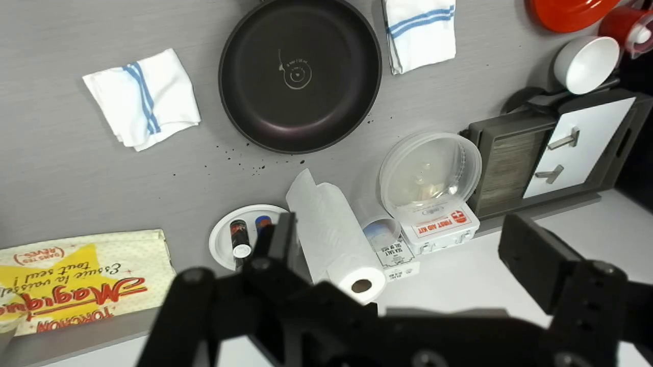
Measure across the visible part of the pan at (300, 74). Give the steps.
Actual size: about 29.3 cm
Opposite edges: (219, 76), (380, 76)
Apparent size = 380 - 219 = 161 px
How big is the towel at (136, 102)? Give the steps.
Actual size: about 16.1 cm
Opposite edges: (105, 117), (189, 78)
Apparent size = sqrt((189 - 105)^2 + (117 - 78)^2) = 93 px
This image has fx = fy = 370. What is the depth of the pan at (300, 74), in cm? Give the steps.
Depth = focal length * actual size / apparent size = 370 * 29.3 / 161 = 67.3 cm
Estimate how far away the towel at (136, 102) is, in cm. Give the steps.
Depth = focal length * actual size / apparent size = 370 * 16.1 / 93 = 64.1 cm
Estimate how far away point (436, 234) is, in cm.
88.1
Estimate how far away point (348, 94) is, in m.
0.741
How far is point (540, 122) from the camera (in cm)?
86.1
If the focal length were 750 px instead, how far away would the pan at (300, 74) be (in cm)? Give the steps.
Depth = focal length * actual size / apparent size = 750 * 29.3 / 161 = 136.5 cm
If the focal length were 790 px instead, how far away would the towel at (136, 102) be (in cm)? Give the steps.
Depth = focal length * actual size / apparent size = 790 * 16.1 / 93 = 136.8 cm
